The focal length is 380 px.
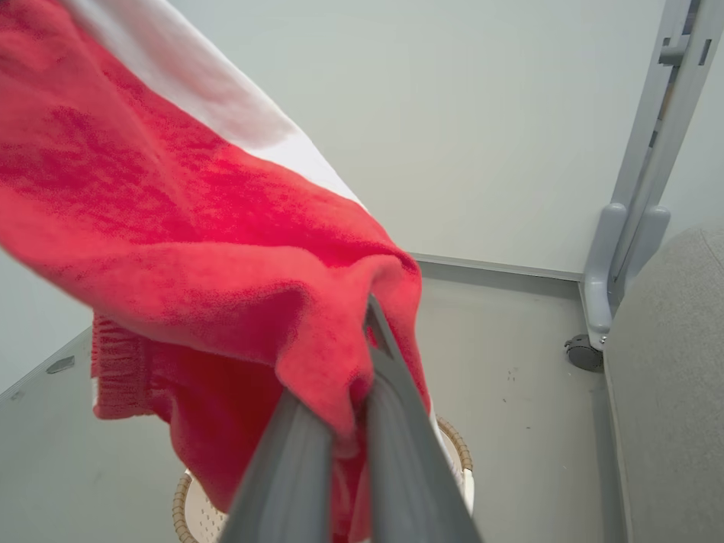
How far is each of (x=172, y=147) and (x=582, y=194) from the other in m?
0.767

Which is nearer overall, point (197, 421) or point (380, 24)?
point (197, 421)

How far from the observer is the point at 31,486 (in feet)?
1.805

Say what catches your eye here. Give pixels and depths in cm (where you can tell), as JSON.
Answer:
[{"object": "fabric", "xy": [168, 217]}, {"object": "basket", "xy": [181, 509], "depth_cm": 37.3}]

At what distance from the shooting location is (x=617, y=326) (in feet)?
1.770

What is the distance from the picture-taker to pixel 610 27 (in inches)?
22.48

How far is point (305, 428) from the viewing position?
0.067 meters

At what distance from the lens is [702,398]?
12.50 inches

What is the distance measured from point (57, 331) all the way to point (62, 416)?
16.4 centimetres

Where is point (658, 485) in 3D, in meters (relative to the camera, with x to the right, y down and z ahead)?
(0.265, 0.192, 0.343)

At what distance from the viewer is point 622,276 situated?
746mm

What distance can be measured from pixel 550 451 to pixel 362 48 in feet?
2.460

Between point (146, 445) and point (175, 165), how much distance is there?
673mm

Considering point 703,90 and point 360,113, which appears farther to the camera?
point 360,113

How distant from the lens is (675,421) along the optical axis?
1.121ft

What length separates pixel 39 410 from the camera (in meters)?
0.675

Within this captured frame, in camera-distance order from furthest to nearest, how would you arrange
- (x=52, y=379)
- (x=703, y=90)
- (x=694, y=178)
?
(x=52, y=379), (x=694, y=178), (x=703, y=90)

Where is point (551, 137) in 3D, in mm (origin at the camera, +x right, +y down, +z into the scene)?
(333, -237, 680)
